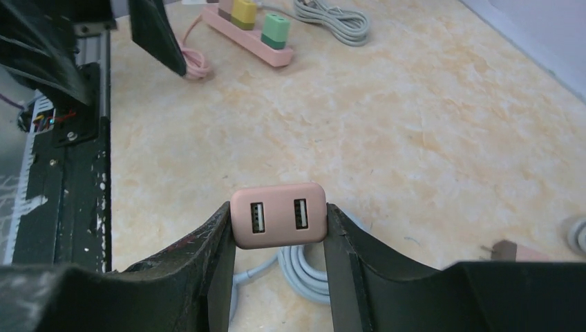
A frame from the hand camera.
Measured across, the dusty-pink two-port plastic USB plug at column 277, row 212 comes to 25 mm.
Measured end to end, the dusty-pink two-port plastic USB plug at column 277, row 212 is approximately 39 mm.
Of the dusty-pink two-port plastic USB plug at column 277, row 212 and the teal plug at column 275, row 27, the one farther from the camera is the teal plug.
